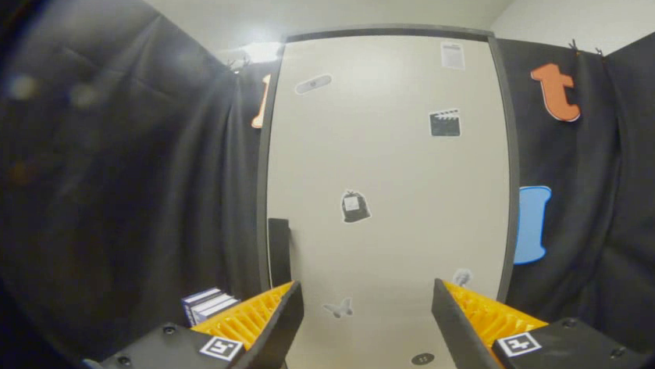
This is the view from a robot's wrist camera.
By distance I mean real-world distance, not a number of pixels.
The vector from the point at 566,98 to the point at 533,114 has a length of 18 centimetres.
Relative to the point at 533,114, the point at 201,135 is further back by 29 centimetres.
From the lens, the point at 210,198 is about 99 centimetres away.
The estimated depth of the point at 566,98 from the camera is 57 centimetres.
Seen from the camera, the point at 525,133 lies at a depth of 66 centimetres.
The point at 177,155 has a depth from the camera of 82 centimetres.
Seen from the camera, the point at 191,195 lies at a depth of 89 centimetres.
